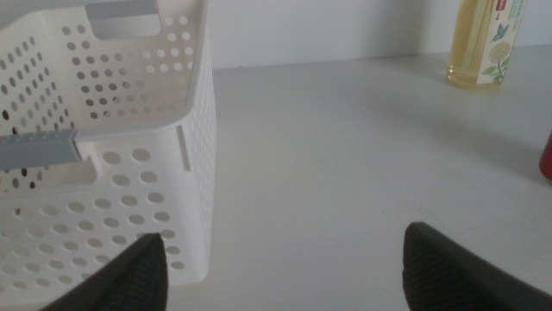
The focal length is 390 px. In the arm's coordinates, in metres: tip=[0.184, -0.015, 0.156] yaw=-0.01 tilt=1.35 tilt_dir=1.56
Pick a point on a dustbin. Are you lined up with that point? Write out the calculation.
Dustbin: at (129, 130)
Going straight down, the gripper lands: below the image
Gap right in the image ≈ -0.076 m
Gap up in the image ≈ 0.087 m
Image right, in the arm's axes = (cos(yaw), sin(yaw)) = (cos(-0.01), sin(-0.01)) = (1.000, -0.010)
Image up, in the arm's axes = (-sin(yaw), cos(yaw)) = (0.010, 1.000)
Move = gap right × image right + gap up × image up = -0.076 × (1.000, -0.010) + 0.087 × (0.010, 1.000) = (-0.075, 0.088) m
New position = tip + move = (0.184, -0.015) + (-0.075, 0.088) = (0.109, 0.073) m
Length of the move = √((-0.075)² + 0.088²) = 0.116 m
Lined up (within 0.02 m)? 0.116 ≥ 0.02, so no
